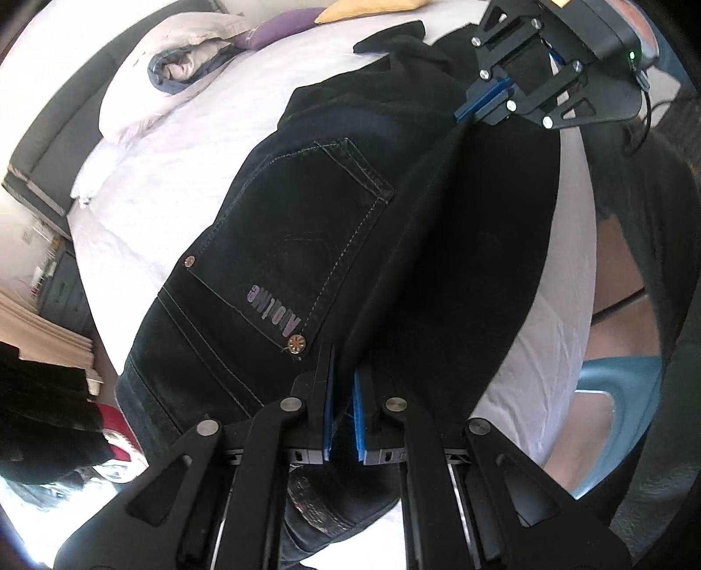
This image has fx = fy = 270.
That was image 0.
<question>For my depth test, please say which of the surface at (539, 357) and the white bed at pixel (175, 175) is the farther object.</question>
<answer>the white bed at pixel (175, 175)</answer>
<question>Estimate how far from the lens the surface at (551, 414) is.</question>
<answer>approximately 163 mm</answer>
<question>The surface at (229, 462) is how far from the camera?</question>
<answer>approximately 60 mm</answer>
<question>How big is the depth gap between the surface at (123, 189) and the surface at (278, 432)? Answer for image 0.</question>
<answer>approximately 526 mm</answer>
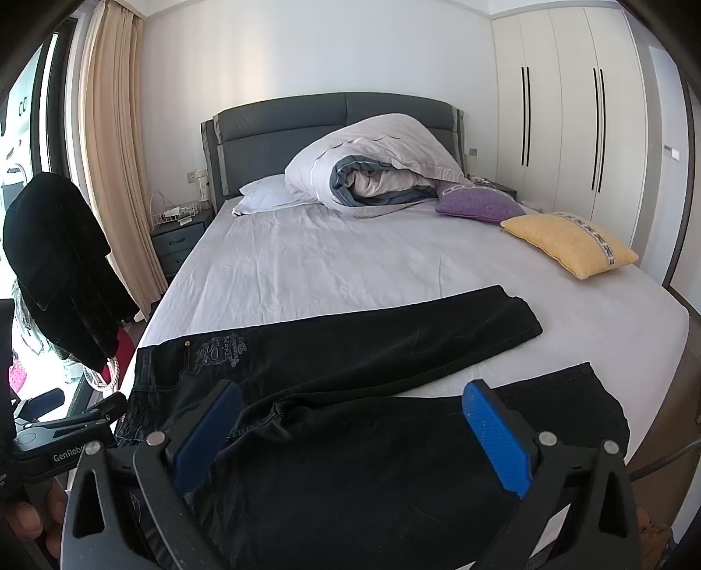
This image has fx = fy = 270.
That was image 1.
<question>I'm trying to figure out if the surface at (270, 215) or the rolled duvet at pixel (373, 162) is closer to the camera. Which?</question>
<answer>the rolled duvet at pixel (373, 162)</answer>
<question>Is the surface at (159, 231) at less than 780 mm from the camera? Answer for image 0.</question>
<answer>yes</answer>
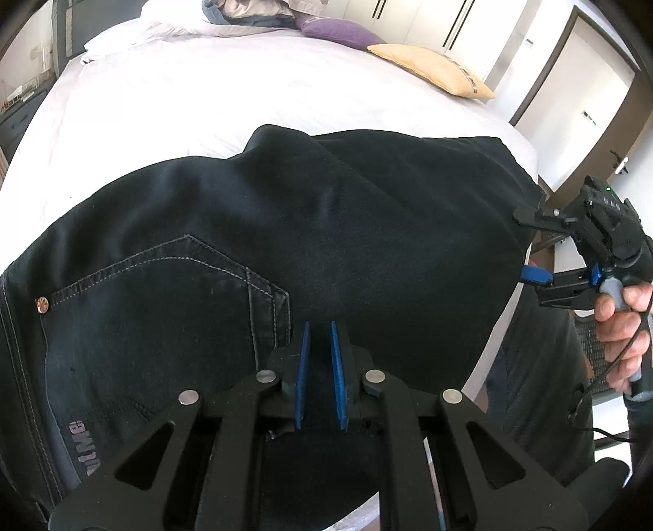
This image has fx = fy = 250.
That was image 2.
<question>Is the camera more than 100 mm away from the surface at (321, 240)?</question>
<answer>yes</answer>
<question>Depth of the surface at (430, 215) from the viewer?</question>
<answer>approximately 182 mm</answer>
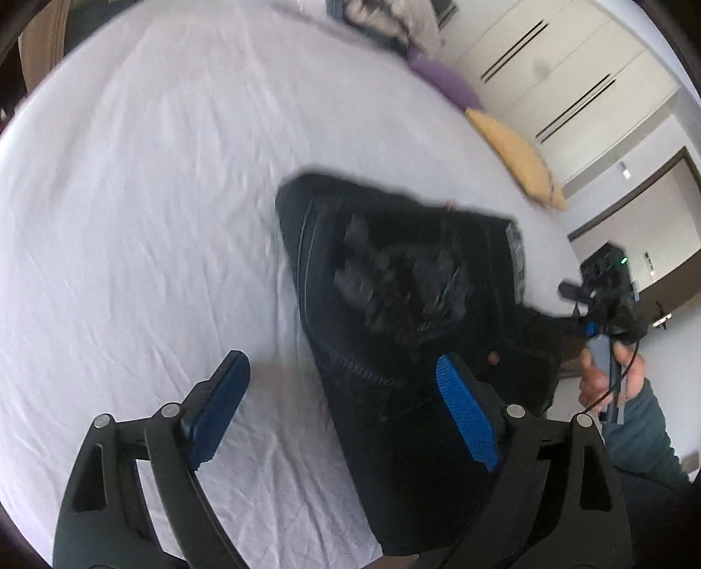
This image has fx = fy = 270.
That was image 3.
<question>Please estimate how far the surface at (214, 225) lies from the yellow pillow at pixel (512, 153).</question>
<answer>approximately 890 mm</answer>
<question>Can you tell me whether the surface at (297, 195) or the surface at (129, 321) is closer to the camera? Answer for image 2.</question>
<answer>the surface at (129, 321)</answer>
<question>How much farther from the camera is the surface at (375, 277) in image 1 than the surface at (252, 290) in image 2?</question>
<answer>504 mm</answer>
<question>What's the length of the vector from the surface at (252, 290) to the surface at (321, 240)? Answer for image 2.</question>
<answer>approximately 51 mm</answer>
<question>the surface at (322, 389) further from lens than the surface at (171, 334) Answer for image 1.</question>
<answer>no</answer>
